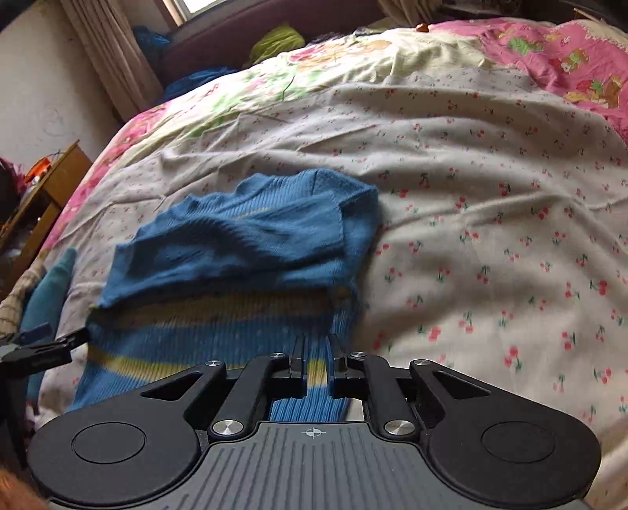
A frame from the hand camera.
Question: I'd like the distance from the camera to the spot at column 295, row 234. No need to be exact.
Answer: 10 inches

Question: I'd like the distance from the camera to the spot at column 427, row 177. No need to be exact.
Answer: 10 inches

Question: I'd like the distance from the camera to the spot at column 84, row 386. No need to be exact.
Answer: 10 inches

